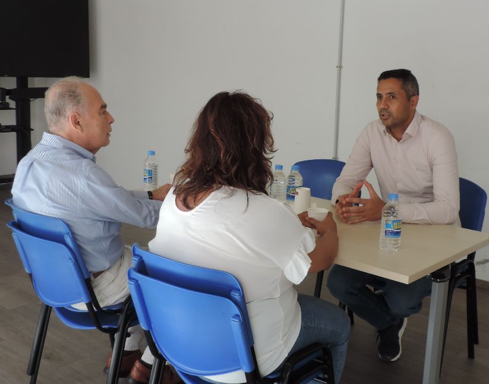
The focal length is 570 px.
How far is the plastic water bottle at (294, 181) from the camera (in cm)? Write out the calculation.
Opposite edges: (295, 164), (293, 201)
Actual span across the line of sight ≈ 18.4 cm
Span in the image = sqrt((295 - 293)^2 + (201 - 164)^2) = 37 px
Depth = focal length * actual span / span in the image = 570 * 18.4 / 37 = 283.5 cm
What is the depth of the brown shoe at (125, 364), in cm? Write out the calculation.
Opposite edges: (104, 372), (141, 353)
Actual span across the line of sight ≈ 18.8 cm
Span in the image = sqrt((141 - 104)^2 + (372 - 353)^2) = 42 px
Depth = focal length * actual span / span in the image = 570 * 18.8 / 42 = 255.1 cm
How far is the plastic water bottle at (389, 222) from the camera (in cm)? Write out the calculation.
Opposite edges: (393, 193), (389, 251)
Actual span across the line of sight ≈ 20.9 cm
Span in the image = sqrt((393 - 389)^2 + (251 - 193)^2) = 58 px
Depth = focal length * actual span / span in the image = 570 * 20.9 / 58 = 205.4 cm
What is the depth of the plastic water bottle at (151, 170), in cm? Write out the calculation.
Opposite edges: (150, 150), (150, 190)
Actual span across the line of sight ≈ 21.8 cm
Span in the image = 190 - 150 = 40 px
Depth = focal length * actual span / span in the image = 570 * 21.8 / 40 = 310.6 cm
